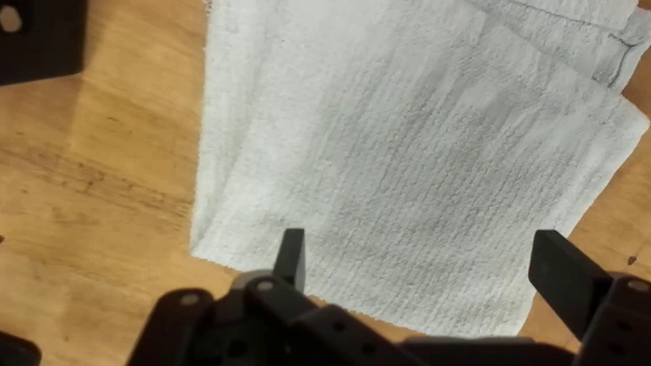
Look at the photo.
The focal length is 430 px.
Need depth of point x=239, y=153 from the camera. About 24.6 centimeters.
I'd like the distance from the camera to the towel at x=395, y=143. About 24.4 centimeters.
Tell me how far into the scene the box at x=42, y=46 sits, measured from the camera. About 20.1 centimeters.
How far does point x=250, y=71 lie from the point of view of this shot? About 23.2 centimeters.
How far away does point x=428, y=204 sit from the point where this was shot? About 25.6 centimeters.
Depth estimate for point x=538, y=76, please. About 22.2 centimeters.
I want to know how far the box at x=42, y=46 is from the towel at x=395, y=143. About 18.1 centimeters.
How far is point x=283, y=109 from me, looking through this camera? About 23.9 centimeters.
